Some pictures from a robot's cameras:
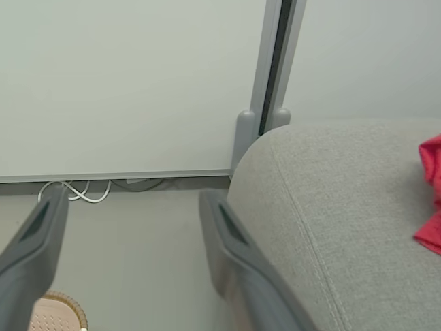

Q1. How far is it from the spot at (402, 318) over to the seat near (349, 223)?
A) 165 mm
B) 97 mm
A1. B) 97 mm

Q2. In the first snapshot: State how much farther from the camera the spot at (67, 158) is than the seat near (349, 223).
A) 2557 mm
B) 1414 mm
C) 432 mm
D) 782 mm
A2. C) 432 mm

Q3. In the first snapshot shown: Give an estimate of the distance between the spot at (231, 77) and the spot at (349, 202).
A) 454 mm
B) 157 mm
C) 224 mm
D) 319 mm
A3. A) 454 mm

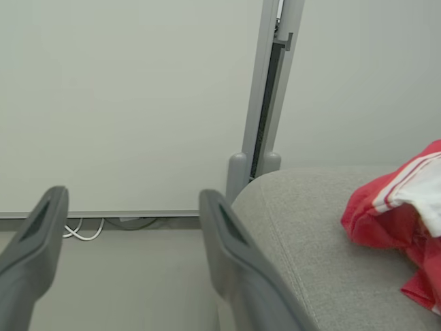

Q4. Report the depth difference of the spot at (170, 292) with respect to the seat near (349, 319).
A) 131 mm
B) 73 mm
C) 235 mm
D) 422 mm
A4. D) 422 mm

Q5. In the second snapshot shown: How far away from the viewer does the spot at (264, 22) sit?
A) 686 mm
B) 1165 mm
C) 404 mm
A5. A) 686 mm

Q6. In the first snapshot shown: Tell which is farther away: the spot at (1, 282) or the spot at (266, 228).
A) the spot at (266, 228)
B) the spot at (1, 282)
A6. A) the spot at (266, 228)

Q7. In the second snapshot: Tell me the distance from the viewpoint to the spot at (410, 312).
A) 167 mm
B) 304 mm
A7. B) 304 mm

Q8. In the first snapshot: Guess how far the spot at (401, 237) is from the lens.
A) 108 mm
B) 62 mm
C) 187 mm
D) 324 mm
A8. D) 324 mm

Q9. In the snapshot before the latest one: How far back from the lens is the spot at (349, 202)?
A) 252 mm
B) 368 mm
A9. B) 368 mm

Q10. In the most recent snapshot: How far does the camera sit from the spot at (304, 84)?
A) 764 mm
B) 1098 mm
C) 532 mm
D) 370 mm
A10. A) 764 mm

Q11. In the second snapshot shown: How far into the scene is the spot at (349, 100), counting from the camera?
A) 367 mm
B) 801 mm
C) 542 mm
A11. B) 801 mm

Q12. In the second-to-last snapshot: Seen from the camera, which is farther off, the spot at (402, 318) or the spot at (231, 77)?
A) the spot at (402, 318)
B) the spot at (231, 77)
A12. B) the spot at (231, 77)

